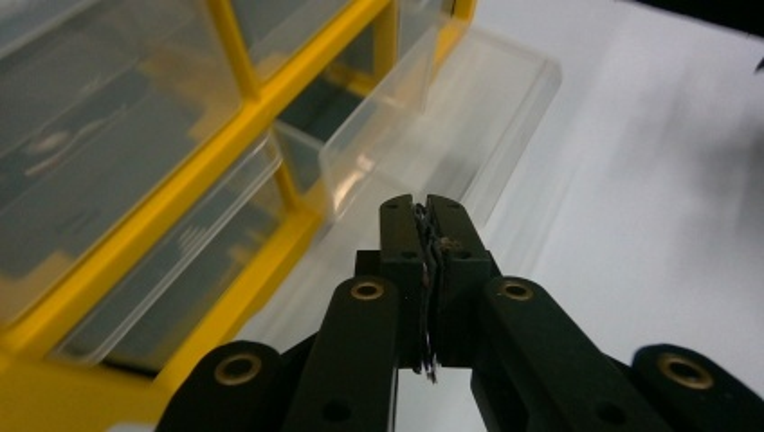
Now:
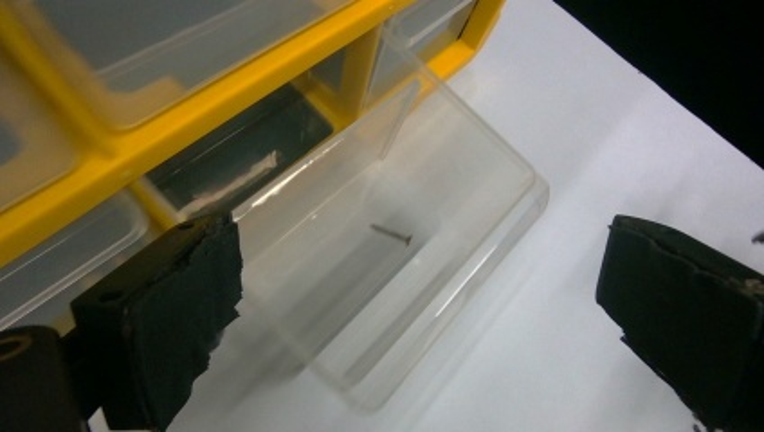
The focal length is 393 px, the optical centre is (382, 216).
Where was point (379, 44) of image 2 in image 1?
[397, 12]
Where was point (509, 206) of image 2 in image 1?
[530, 82]
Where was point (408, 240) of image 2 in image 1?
[461, 173]
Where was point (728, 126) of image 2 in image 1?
[719, 16]
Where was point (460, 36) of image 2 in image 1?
[453, 12]
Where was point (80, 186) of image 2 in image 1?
[247, 121]
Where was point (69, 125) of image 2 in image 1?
[240, 74]
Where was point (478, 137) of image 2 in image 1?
[491, 50]
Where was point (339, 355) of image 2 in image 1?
hidden
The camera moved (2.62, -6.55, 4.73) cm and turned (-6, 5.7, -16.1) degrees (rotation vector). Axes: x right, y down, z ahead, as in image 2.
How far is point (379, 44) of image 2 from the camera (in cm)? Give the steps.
In image 1: (397, 12)
Lens distortion: small
Without the rotation = (397, 12) rotated by (6, -5.7, 16.1) degrees = (423, -34)
Disparity in y = -34 - 44 = -78 px
Pixels from centre = -34 - 216 = -250 px
Depth = (focal length · move down - pixels from centre · move ahead) / disparity = (393 · (-6.55) - (-250) · 4.73) / (-78) = (-2574.15 - (-1182.5)) / (-78) = -1391.65 / (-78) = 17.8 cm
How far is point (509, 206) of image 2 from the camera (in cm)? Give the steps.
In image 1: (530, 82)
Lens distortion: small
Without the rotation = (530, 82) rotated by (6, -5.7, 16.1) degrees = (528, 82)
Disparity in y = 82 - 206 = -124 px
Pixels from centre = 82 - 216 = -134 px
Depth = (focal length · move down - pixels from centre · move ahead) / disparity = (393 · (-6.55) - (-134) · 4.73) / (-124) = (-2574.15 - (-633.82)) / (-124) = -1940.33 / (-124) = 15.6 cm
